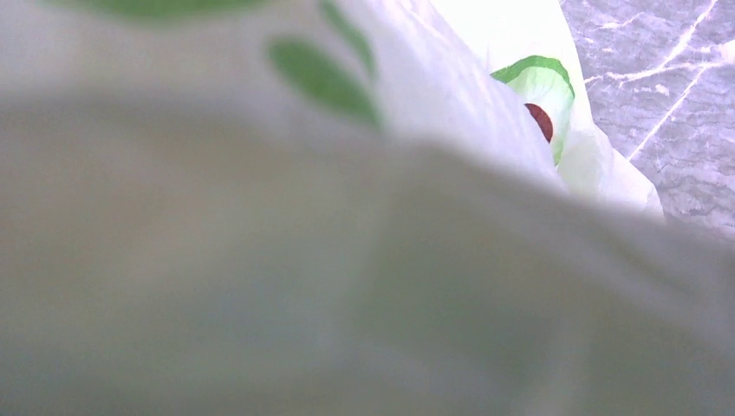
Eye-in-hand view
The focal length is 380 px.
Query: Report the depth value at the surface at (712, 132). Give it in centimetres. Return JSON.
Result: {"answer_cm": 21.8}
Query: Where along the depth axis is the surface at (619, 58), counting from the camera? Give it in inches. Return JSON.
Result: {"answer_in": 8.8}
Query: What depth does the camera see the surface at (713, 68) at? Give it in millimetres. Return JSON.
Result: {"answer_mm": 225}
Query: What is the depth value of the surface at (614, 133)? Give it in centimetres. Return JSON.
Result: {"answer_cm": 21.6}
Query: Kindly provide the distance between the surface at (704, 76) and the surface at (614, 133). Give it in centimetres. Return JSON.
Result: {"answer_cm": 7.0}
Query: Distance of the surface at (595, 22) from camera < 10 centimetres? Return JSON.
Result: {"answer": false}
